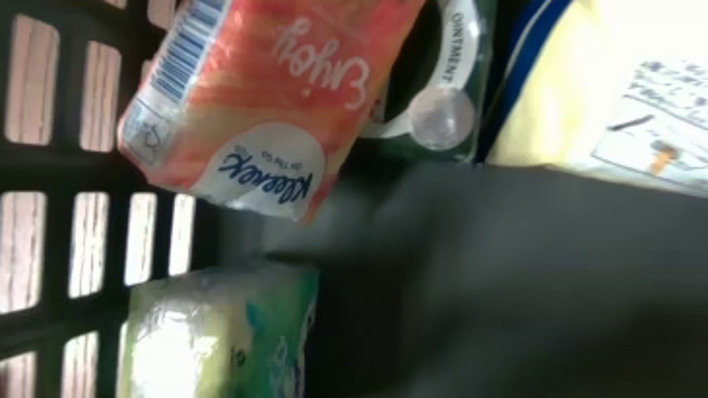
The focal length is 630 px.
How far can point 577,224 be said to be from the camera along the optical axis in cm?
19.5

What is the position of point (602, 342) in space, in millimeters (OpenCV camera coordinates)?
(73, 43, 196)

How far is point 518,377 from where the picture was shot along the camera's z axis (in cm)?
20.0

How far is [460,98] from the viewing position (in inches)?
6.95

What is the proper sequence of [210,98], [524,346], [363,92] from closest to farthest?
[210,98], [363,92], [524,346]

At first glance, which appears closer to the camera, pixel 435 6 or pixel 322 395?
pixel 435 6

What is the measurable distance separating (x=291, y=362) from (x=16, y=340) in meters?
0.077

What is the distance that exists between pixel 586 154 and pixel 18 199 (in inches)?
5.63

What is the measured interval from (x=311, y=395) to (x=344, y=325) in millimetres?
27

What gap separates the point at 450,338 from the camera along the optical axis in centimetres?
20.3

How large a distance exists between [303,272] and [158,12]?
87 millimetres

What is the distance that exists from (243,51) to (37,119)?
47 mm

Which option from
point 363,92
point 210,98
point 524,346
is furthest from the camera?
point 524,346

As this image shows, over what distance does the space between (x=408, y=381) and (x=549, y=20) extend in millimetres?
116

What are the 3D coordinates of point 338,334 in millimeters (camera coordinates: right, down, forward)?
(-6, 45, 209)

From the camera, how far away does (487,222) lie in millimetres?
200

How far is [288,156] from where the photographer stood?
15.7 cm

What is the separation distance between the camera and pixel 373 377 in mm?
207

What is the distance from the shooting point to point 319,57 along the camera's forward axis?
0.153 metres

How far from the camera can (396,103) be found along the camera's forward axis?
180mm

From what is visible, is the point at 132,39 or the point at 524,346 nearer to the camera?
the point at 132,39

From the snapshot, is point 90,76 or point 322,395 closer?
point 90,76

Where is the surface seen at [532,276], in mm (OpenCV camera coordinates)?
(54, 24, 198)
